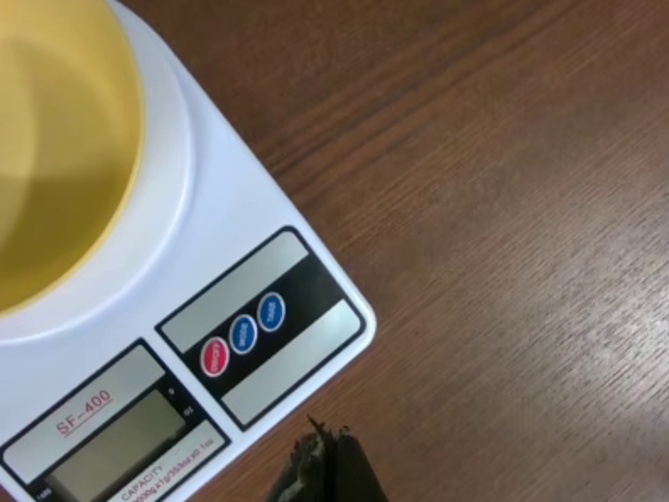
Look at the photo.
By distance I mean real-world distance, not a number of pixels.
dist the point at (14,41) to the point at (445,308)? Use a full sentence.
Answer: The distance from the point at (14,41) to the point at (445,308) is 20 centimetres.
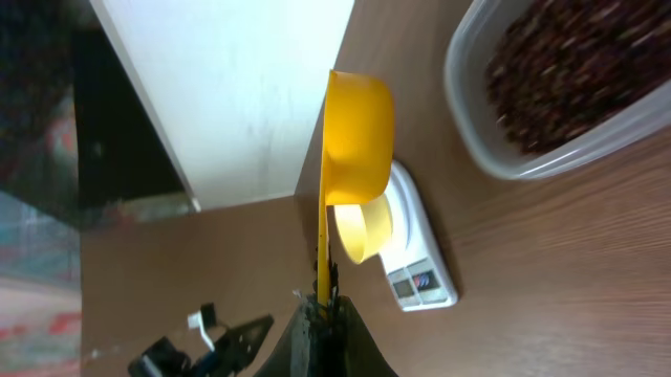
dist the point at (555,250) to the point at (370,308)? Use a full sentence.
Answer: The distance from the point at (555,250) to the point at (370,308) is 50 centimetres.
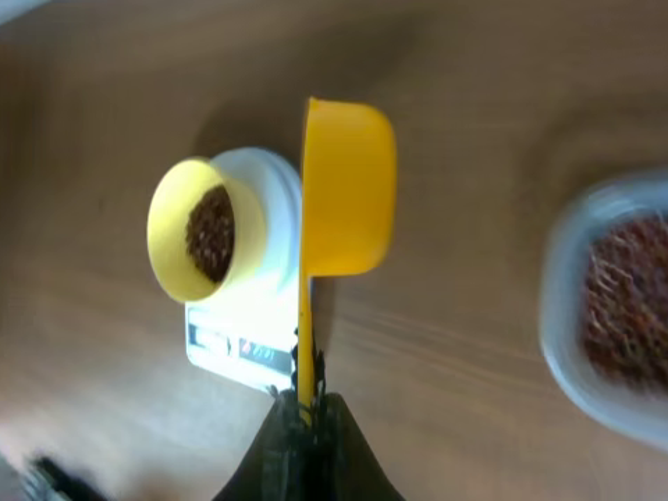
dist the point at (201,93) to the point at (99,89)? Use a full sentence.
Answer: The distance from the point at (201,93) to the point at (99,89) is 22 centimetres.
